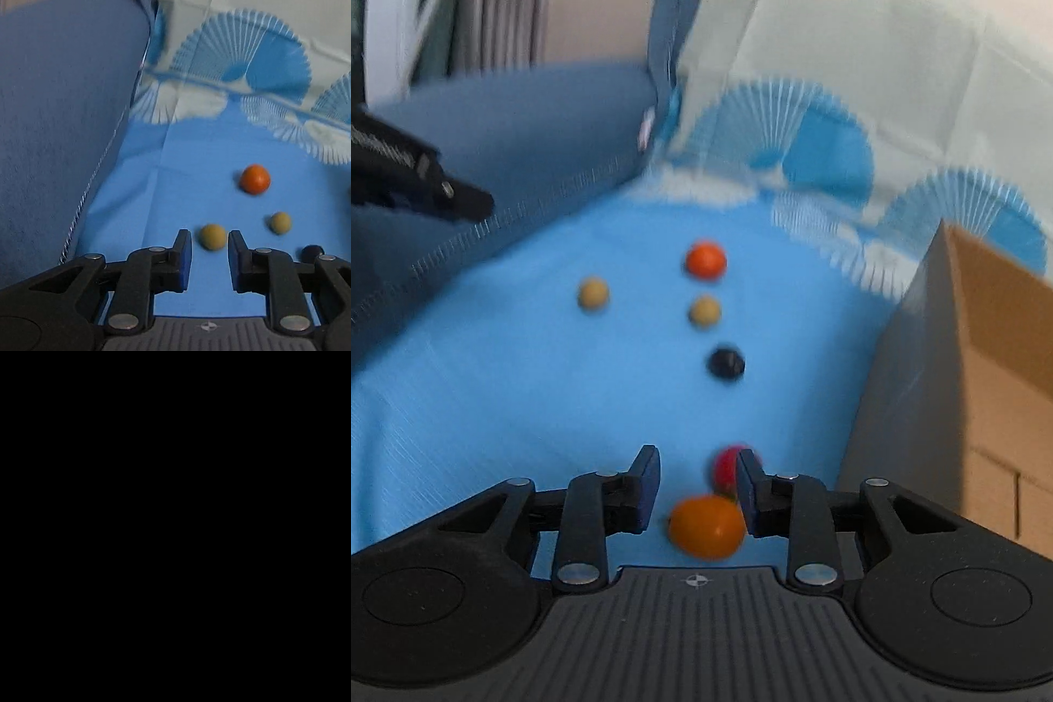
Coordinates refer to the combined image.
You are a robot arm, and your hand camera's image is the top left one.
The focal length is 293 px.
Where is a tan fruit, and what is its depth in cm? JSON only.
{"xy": [212, 236], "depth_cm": 28.7}
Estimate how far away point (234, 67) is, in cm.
52.9
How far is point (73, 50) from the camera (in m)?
0.226
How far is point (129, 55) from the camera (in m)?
0.343
